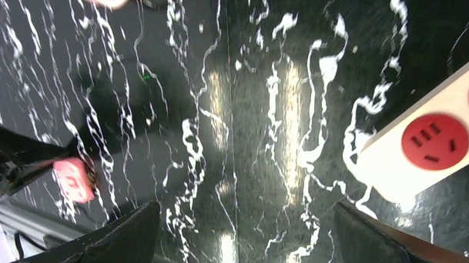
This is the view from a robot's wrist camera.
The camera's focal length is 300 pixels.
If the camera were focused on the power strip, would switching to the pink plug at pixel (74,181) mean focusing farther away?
yes
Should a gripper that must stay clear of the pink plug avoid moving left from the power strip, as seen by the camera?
yes
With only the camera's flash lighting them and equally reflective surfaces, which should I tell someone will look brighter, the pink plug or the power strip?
the power strip
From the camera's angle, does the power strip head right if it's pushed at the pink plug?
no
